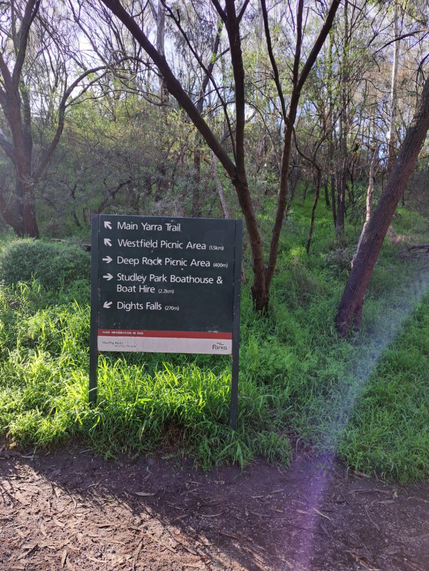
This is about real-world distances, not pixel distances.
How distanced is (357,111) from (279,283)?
505 cm

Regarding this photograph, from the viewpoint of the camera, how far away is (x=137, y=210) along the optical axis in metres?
8.49

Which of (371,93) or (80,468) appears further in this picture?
(371,93)

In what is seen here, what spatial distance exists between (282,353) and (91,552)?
2.62 meters

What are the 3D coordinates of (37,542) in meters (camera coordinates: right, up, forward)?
(-1.04, -1.51, 2.27)

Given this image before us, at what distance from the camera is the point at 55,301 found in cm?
536

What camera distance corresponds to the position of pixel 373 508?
2.65m

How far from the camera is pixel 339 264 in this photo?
746cm

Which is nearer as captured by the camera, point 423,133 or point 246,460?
point 246,460

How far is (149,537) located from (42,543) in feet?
2.04

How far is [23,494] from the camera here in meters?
2.65

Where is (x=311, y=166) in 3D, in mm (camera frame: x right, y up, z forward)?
(2730, 3351, 10925)

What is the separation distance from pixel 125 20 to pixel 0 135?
27.9 ft

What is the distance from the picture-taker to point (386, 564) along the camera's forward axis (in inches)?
87.6

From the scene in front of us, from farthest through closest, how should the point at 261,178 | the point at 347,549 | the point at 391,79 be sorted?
the point at 391,79 > the point at 261,178 > the point at 347,549

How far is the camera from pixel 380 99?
9.23 m

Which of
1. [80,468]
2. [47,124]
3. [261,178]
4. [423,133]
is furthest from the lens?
[47,124]

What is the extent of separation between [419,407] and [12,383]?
392 centimetres

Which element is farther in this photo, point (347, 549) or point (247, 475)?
point (247, 475)

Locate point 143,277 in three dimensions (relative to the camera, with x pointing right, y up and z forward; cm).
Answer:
(-57, 7, 312)

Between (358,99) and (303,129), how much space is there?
162 cm

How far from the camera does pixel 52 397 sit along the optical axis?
3368 millimetres

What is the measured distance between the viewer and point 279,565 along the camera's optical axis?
7.15 feet
